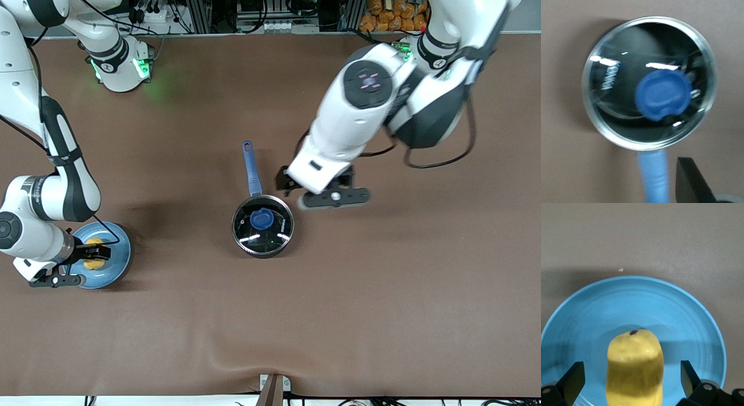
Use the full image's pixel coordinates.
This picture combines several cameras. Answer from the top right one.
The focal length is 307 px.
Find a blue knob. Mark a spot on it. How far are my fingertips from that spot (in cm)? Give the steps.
Where the fingertips would meet: at (586, 174), depth ≈ 16.4 cm
Blue knob: at (661, 96), depth ≈ 33.5 cm
Forward = object depth - fingertip depth = 33.5 - 16.4 = 17.1 cm
Right of the fingertips ≈ 7.1 cm
Down from the fingertips ≈ -2.1 cm
Total distance = √(forward² + right² + down²) = √(17.1² + 7.1² + (-2.1)²) = 18.6 cm
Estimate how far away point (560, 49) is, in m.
0.445
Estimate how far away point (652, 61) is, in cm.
43.3
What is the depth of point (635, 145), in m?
0.391
